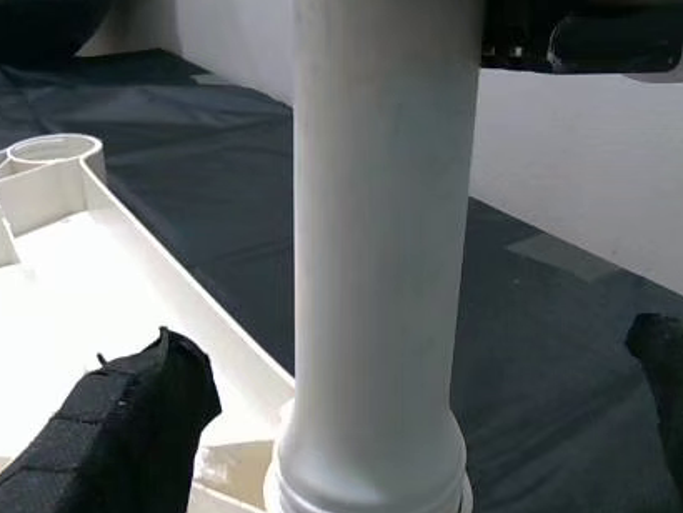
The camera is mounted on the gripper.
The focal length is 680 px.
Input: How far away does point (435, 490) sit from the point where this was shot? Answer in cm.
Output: 16.7 centimetres
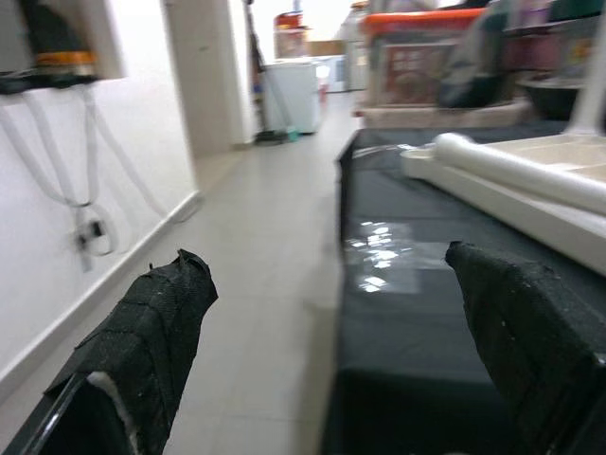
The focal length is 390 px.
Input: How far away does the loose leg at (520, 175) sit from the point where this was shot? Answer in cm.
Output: 47.8 centimetres
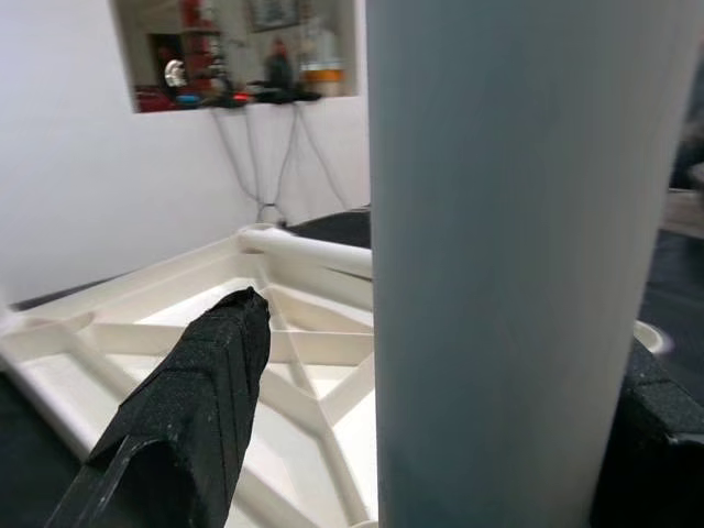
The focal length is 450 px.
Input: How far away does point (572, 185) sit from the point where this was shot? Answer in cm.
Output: 5.1 centimetres
